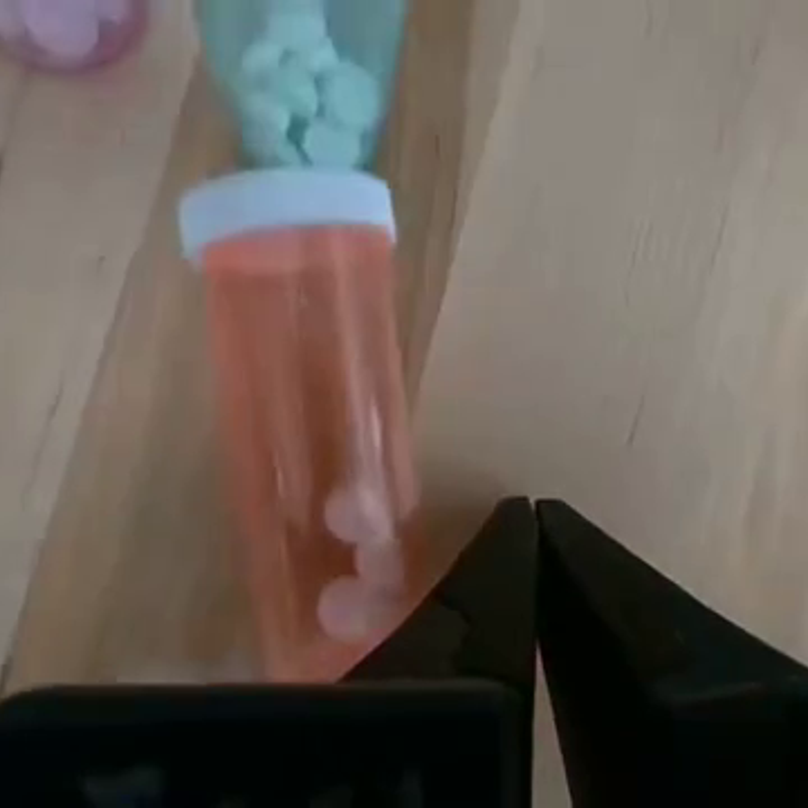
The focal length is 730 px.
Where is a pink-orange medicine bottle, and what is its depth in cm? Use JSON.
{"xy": [286, 227], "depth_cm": 9.4}
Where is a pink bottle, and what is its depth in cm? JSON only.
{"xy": [66, 34], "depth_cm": 9.9}
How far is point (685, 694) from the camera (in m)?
0.05
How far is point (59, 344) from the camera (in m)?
0.10
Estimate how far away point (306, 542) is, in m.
0.10
